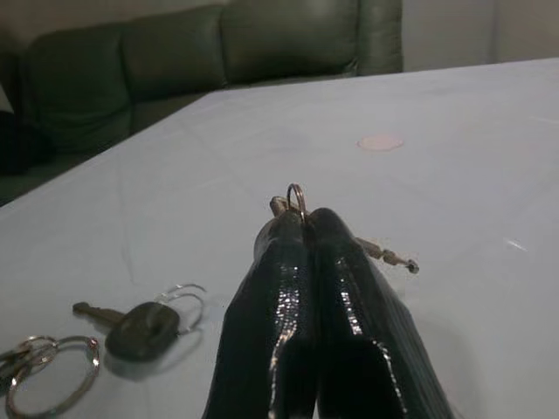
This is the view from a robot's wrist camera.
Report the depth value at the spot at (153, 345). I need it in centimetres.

It's about 17.1 cm away.

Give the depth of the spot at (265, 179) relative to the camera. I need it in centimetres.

Estimated at 33.6 cm.

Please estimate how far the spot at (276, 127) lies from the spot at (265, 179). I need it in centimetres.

That's roughly 17.7 cm.

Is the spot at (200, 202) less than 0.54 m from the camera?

Yes

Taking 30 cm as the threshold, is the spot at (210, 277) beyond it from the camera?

No

